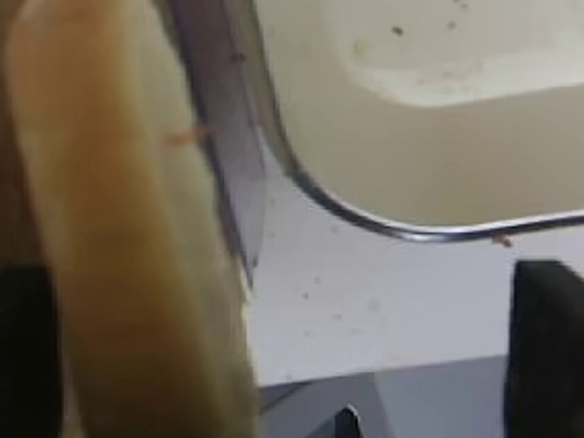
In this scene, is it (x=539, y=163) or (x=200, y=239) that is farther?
(x=539, y=163)

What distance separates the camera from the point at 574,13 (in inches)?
6.57

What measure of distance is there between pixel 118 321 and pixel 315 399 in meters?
0.349

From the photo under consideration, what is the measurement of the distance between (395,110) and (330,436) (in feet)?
0.934

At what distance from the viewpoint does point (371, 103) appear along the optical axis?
0.574 feet

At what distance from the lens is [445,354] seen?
0.225 meters

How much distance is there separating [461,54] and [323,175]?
3.3 cm

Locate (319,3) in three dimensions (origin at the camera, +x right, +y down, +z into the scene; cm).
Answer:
(0.5, -3.6, 16.4)

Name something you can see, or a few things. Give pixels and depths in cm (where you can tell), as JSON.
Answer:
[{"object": "clear rack", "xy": [196, 70]}, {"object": "bun halves", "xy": [118, 317], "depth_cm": 8.7}]

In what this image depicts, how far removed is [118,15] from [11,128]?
45 mm

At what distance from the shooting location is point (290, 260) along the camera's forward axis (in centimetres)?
20.6

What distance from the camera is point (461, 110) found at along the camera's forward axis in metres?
0.177

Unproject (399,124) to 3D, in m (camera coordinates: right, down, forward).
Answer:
(0.019, -0.017, 0.176)

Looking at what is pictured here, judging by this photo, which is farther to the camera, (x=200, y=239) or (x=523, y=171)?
(x=523, y=171)

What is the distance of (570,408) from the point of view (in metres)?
0.102

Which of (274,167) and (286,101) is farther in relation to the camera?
(274,167)

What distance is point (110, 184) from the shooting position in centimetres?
8.9

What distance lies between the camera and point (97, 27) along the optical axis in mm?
97
